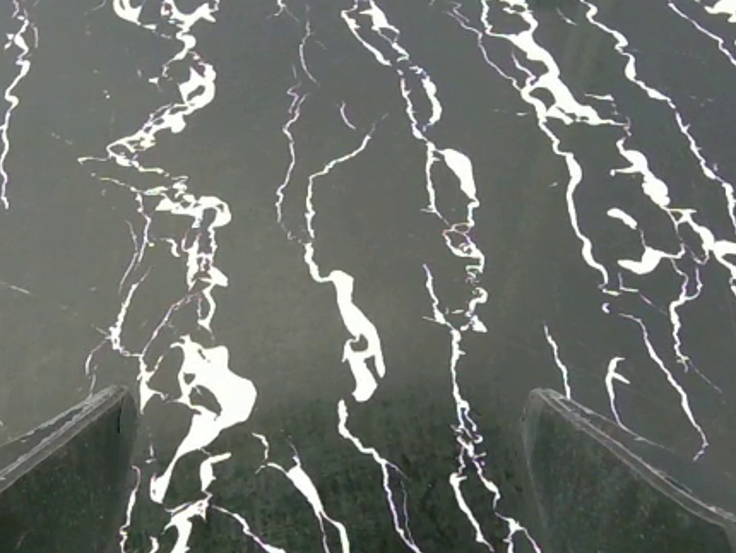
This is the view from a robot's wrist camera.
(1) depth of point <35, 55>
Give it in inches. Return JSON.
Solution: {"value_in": 12.7}
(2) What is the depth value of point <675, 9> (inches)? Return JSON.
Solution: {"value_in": 12.8}
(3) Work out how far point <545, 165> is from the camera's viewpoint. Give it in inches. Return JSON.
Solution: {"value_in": 10.9}
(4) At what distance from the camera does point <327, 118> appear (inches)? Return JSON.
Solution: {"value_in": 11.6}
